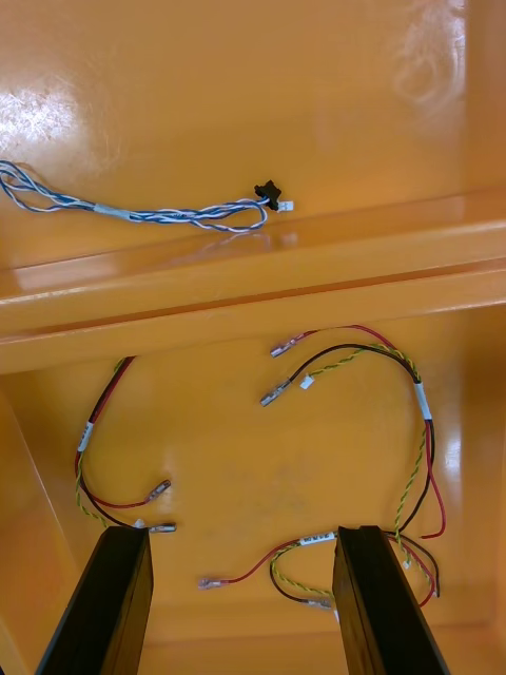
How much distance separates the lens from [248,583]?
30.2 cm

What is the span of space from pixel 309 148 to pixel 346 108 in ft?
0.079

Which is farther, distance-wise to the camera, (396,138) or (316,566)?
(316,566)

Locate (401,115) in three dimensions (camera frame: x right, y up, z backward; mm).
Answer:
(74, 105, -195)

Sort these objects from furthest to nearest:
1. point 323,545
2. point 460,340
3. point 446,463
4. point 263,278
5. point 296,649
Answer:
point 296,649 > point 323,545 > point 446,463 > point 460,340 > point 263,278

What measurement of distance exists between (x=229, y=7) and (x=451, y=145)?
120 mm

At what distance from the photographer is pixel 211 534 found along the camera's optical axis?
0.943 feet

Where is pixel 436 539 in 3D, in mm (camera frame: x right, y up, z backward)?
(132, -139, -282)

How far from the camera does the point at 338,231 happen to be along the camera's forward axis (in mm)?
176

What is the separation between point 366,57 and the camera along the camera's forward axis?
18.7 centimetres

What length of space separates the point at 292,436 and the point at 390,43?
0.209m

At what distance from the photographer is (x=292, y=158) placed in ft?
0.664

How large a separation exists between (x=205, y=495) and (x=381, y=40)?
0.269 m

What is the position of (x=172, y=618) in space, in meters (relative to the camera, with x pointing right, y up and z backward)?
(-0.055, -0.218, -0.318)

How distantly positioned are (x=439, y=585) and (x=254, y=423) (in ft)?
0.621

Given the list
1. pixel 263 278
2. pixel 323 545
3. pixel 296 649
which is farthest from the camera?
pixel 296 649

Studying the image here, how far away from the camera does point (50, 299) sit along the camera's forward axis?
16.7cm

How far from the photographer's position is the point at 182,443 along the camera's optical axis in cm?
26.2

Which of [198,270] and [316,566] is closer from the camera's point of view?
[198,270]

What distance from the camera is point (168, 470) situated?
270 mm

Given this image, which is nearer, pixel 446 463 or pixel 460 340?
pixel 460 340

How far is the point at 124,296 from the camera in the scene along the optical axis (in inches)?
6.50

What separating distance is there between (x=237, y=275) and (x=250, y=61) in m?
0.107
